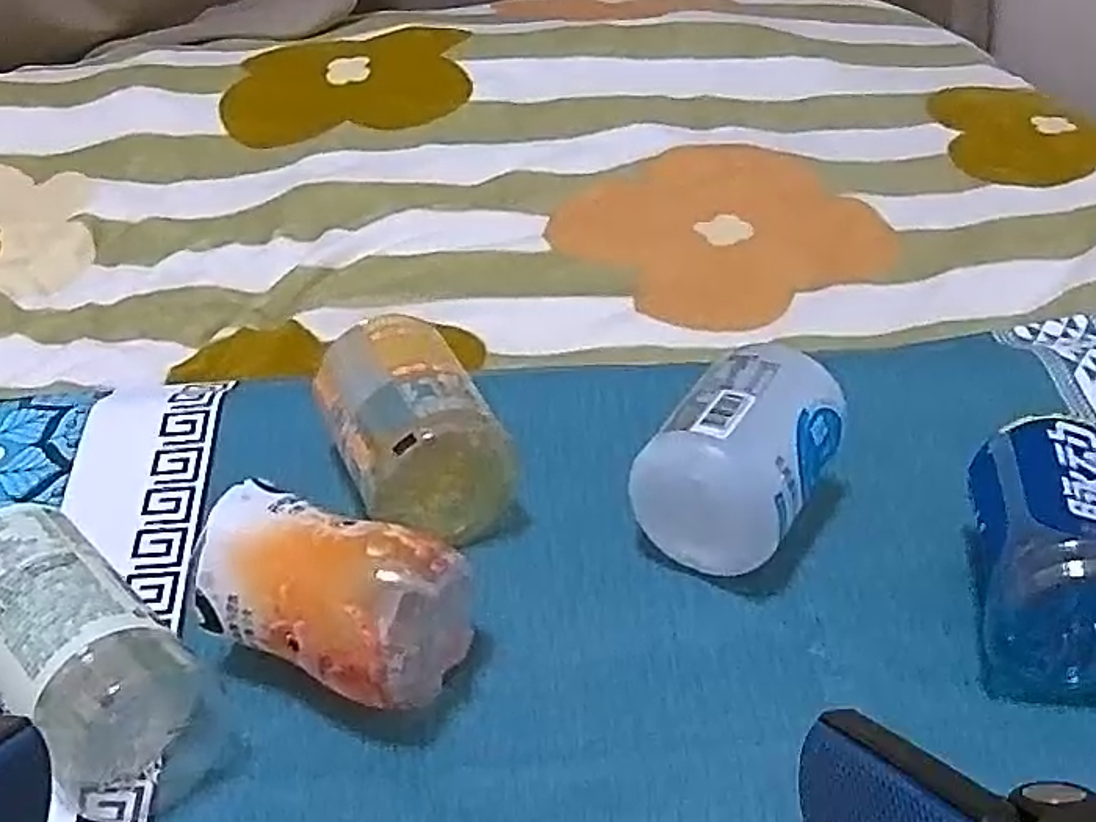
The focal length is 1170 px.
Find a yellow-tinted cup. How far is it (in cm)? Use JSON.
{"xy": [418, 425], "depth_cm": 42.1}
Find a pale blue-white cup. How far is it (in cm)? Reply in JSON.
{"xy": [739, 456], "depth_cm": 39.5}
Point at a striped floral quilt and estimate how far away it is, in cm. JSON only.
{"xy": [450, 158], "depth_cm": 107.0}
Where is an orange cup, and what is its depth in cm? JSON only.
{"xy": [340, 589], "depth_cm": 36.7}
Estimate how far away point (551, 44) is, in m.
1.22
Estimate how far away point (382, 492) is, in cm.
42.3
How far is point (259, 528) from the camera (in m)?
0.39
